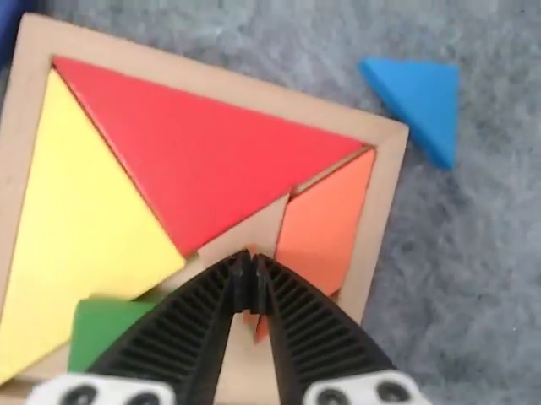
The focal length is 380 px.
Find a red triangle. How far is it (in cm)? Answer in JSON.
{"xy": [204, 169], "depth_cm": 12.1}
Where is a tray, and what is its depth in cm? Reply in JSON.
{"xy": [371, 225], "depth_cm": 13.2}
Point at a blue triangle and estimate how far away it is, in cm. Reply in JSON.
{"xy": [418, 96], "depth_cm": 13.0}
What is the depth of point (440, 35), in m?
0.135
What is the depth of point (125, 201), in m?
0.118
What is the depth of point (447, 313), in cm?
14.8
